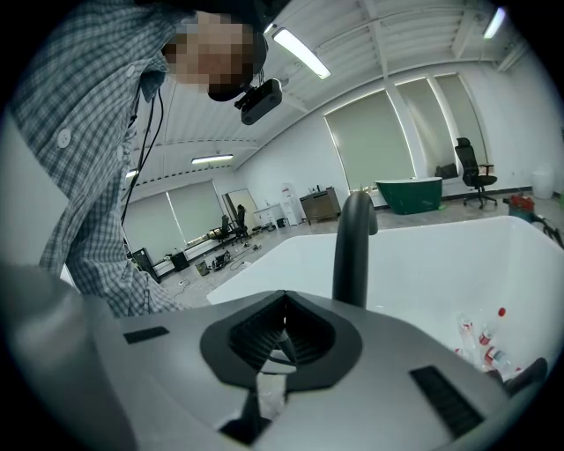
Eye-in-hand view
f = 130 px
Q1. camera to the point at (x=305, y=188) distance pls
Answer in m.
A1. 3.75

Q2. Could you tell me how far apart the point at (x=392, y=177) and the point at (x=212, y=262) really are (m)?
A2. 4.44

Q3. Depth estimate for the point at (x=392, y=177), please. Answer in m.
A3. 2.40

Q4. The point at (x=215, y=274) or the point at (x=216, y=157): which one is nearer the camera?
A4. point at (x=215, y=274)

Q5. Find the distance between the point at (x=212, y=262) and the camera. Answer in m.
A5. 2.66

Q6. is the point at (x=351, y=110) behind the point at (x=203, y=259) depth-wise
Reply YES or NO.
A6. NO

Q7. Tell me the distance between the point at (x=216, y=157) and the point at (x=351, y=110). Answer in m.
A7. 3.52

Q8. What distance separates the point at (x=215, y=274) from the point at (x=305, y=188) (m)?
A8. 3.15

